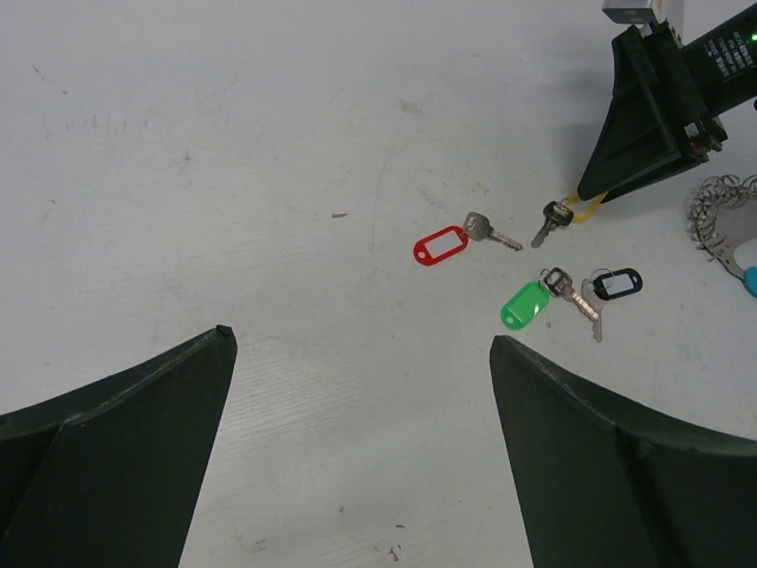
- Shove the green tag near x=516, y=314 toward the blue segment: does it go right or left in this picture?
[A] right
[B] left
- A
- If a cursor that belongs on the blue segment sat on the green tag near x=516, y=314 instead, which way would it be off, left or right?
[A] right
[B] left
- B
